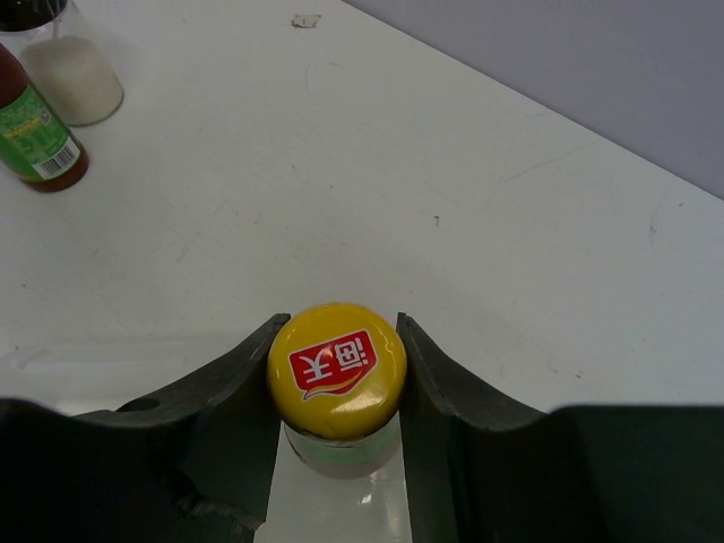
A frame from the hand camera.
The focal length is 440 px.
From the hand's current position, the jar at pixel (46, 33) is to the left.
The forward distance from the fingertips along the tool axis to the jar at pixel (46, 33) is 249 mm.
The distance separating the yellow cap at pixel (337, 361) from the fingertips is 50 mm.
